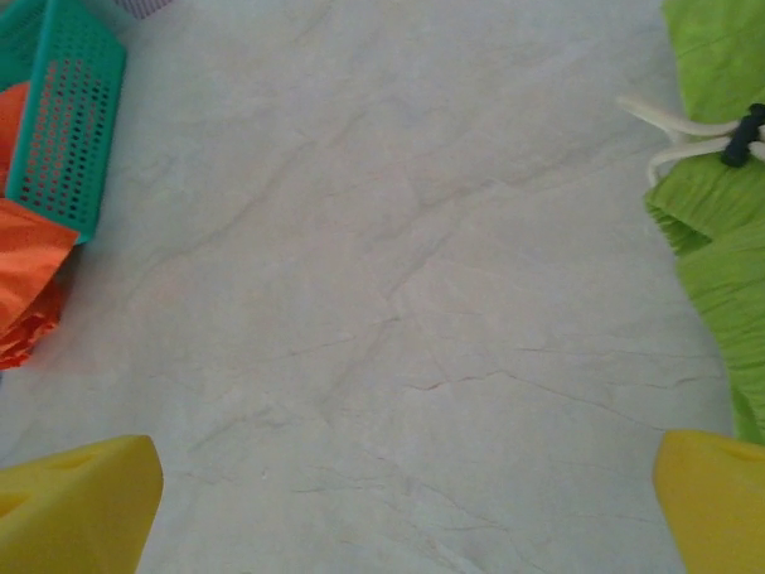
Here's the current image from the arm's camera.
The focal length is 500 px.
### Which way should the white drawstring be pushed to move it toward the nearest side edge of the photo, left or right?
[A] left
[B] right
B

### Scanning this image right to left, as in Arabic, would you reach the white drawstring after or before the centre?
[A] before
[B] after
A

